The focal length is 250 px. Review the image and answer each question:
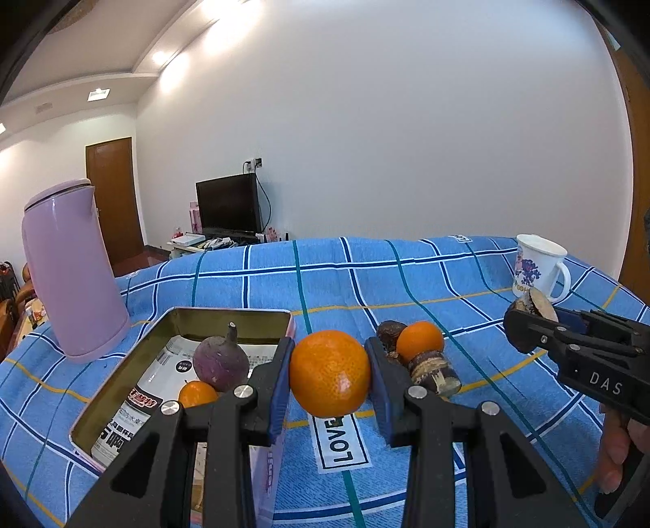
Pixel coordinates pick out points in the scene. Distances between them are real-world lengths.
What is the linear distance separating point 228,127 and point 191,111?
0.752m

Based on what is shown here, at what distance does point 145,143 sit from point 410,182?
12.407ft

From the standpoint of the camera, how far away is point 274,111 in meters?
1.445

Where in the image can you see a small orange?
[196,393]

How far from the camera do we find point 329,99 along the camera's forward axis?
1237 mm

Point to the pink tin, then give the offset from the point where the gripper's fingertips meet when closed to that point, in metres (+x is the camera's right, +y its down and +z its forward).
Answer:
[228,315], offset (-0.104, 0.002, 0.116)

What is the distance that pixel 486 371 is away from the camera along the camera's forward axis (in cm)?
20.2

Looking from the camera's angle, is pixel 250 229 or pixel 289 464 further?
pixel 250 229

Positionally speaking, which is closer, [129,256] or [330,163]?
[330,163]

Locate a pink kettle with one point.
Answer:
[73,272]

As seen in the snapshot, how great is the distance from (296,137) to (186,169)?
151.8 centimetres

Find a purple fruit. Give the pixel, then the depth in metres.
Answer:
[220, 360], 0.180 metres

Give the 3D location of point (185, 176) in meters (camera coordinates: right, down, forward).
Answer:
(-1.542, -1.117, 2.223)

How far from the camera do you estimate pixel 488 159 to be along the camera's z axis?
37.31 inches

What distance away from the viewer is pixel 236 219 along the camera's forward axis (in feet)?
5.952

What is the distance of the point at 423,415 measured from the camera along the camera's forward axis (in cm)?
6.5

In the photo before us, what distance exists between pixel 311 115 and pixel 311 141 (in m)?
0.175

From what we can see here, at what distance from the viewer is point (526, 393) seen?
16.2 centimetres

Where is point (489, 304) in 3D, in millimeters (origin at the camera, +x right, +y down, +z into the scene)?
(240, 36, 315)

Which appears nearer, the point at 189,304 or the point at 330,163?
the point at 189,304

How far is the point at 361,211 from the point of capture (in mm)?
1430
